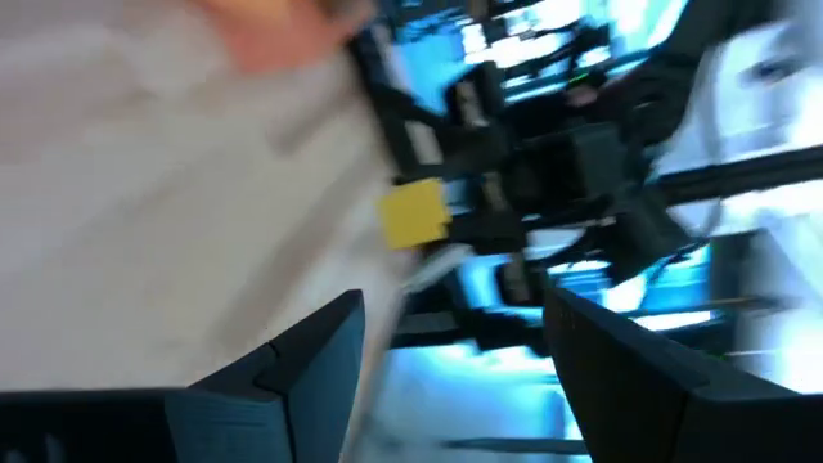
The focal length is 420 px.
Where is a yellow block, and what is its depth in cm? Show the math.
Pixel: (416, 217)
Endpoints: (407, 185), (422, 244)
Span in pixels = sqrt((422 - 407)**2 + (244 - 185)**2) = 61 px
Actual span ~ 3.8 cm
Depth = focal length * actual span / span in pixels = 420 * 3.8 / 61 = 26.2 cm
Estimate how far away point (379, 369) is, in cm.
47.0
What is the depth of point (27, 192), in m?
0.20
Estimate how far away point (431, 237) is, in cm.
26.6
